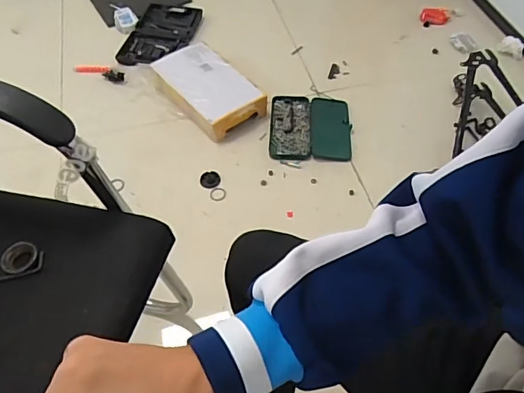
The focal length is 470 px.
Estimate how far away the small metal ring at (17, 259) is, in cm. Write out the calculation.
Opposite edges: (0, 257), (38, 257)
Physical size ~ 5.1 cm
Apparent size = 38 - 0 = 38 px
Depth = focal length * physical size / apparent size = 470 * 5.1 / 38 = 63.1 cm
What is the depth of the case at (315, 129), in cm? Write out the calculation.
Opposite edges: (269, 129), (351, 129)
Physical size ~ 25.0 cm
Apparent size = 351 - 269 = 82 px
Depth = focal length * physical size / apparent size = 470 * 25.0 / 82 = 143.3 cm
